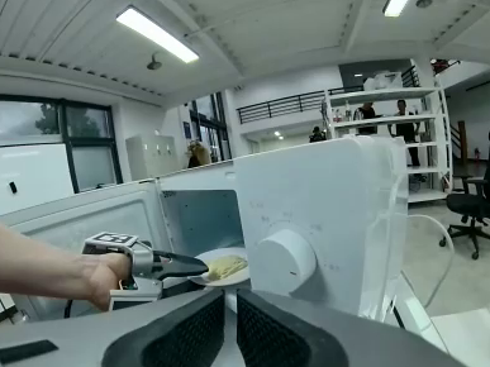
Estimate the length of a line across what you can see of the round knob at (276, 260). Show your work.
True span ≈ 3.7 cm
Edge pixels: (258, 242), (302, 286)
Apparent span = √((302 - 258)² + (286 - 242)²) = 62 px
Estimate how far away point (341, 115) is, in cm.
242.4
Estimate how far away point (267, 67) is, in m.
3.02
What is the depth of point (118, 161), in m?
3.14
